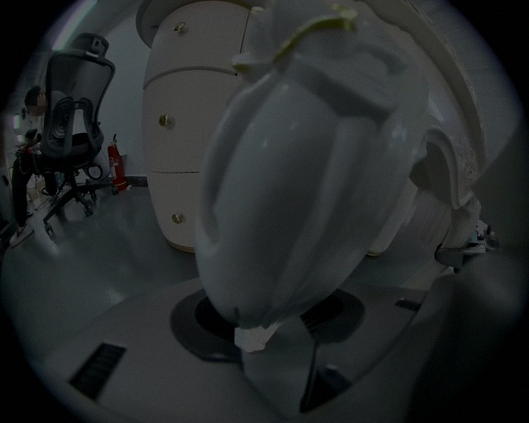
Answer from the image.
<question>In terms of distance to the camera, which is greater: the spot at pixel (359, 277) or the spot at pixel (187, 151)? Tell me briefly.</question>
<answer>The spot at pixel (359, 277) is more distant.</answer>
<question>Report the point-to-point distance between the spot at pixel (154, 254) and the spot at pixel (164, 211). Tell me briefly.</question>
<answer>They're about 15.0 cm apart.</answer>
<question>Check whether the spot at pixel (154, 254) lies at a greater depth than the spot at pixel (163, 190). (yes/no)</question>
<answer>yes</answer>
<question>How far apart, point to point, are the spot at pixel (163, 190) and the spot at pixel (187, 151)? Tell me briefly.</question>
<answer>The distance is about 14.3 cm.</answer>
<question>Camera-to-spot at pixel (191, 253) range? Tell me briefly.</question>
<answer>Estimated at 35.0 cm.</answer>
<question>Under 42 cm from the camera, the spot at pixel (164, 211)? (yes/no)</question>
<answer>yes</answer>
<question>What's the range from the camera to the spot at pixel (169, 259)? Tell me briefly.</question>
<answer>About 31.0 cm from the camera.</answer>
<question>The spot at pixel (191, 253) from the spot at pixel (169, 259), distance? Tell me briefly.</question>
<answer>I get 7.0 cm.</answer>
